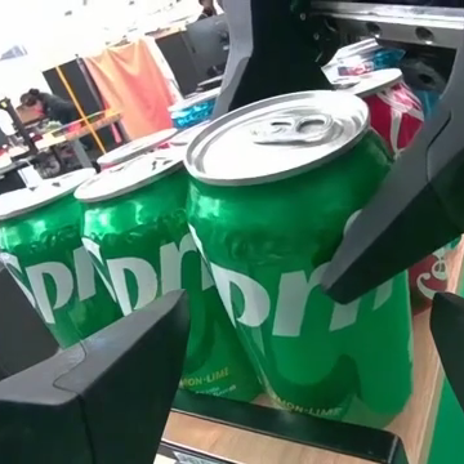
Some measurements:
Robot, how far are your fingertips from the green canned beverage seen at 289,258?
Approximately 0.6 inches.

